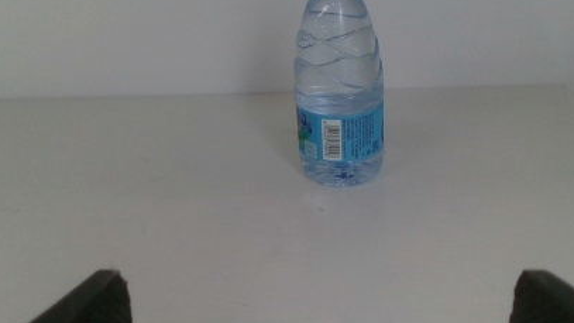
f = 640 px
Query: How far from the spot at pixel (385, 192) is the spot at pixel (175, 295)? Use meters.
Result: 0.179
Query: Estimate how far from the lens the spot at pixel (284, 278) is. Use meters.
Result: 0.399
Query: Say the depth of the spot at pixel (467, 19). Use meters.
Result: 0.608
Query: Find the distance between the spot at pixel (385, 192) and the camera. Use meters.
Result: 0.482
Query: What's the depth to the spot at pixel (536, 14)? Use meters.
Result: 0.602
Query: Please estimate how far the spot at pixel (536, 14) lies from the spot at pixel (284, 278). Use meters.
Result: 0.377
